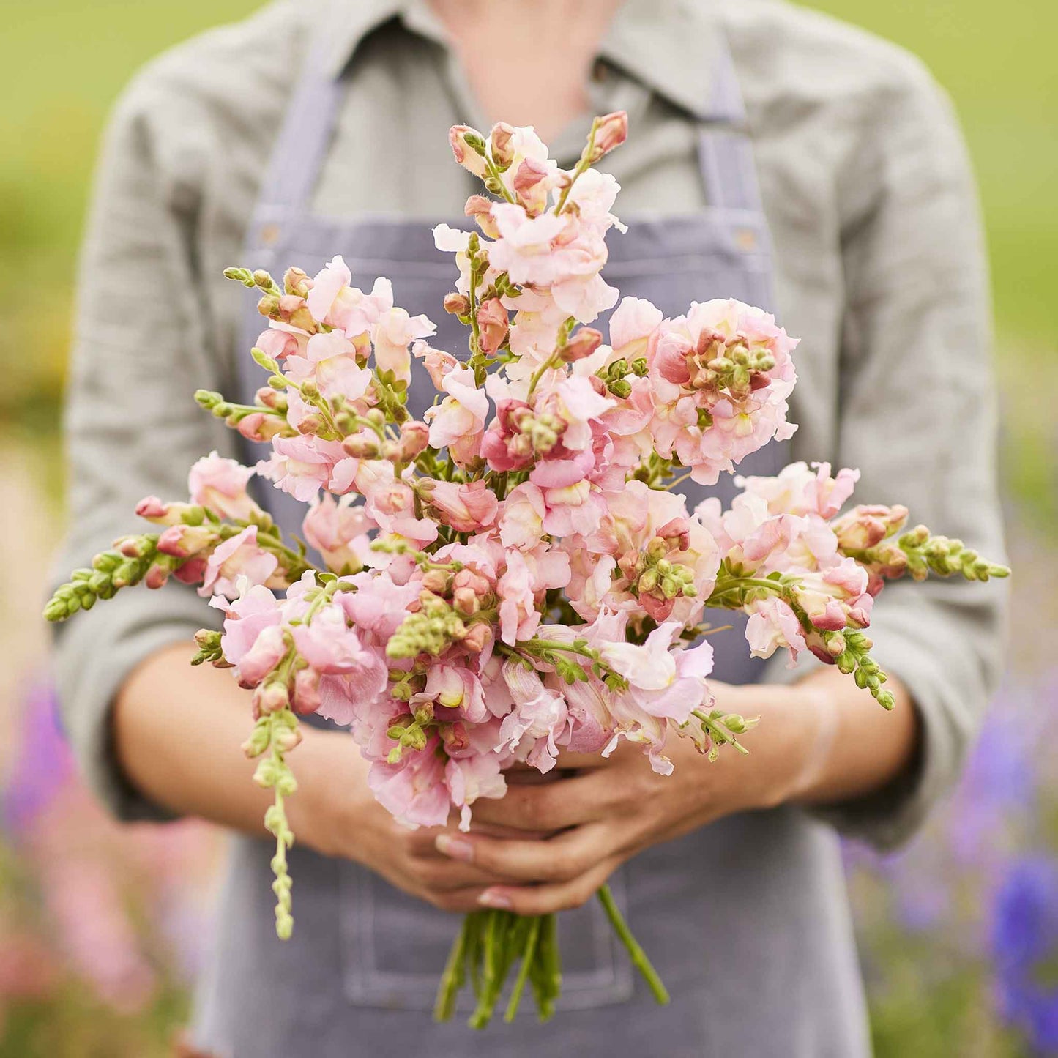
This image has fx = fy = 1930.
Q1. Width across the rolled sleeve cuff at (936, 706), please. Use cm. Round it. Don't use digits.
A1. thirteen centimetres

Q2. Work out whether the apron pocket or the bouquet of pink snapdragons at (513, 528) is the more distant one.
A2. the apron pocket

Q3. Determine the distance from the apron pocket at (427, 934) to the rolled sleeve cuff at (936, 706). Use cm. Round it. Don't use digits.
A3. twenty-seven centimetres

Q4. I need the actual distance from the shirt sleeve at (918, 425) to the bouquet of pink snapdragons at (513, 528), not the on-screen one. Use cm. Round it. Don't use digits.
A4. thirty-four centimetres

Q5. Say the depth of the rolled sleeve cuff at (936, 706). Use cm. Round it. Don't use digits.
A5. ninety centimetres

